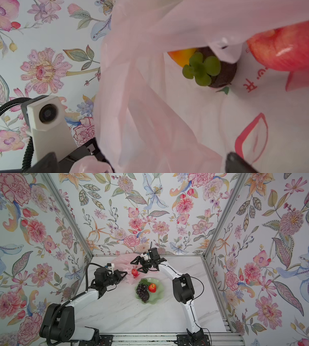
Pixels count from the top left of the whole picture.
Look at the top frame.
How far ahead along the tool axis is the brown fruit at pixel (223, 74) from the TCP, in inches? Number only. 4.7
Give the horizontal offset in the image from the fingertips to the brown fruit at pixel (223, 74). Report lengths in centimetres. right 10.6
